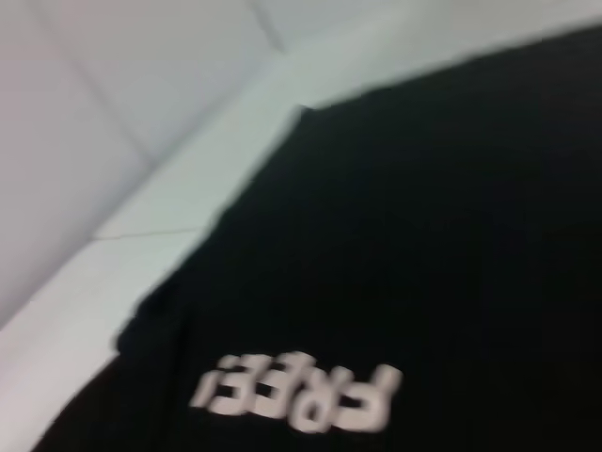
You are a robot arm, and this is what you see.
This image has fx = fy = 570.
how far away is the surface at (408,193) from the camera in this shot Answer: The distance between the lens and the surface at (408,193) is 52.3 centimeters.
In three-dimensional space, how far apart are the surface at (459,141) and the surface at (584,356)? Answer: Straight-line distance, the surface at (459,141) to the surface at (584,356): 28.5 centimeters.
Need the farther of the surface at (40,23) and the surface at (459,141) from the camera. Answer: As for the surface at (40,23) and the surface at (459,141), the farther away is the surface at (40,23).
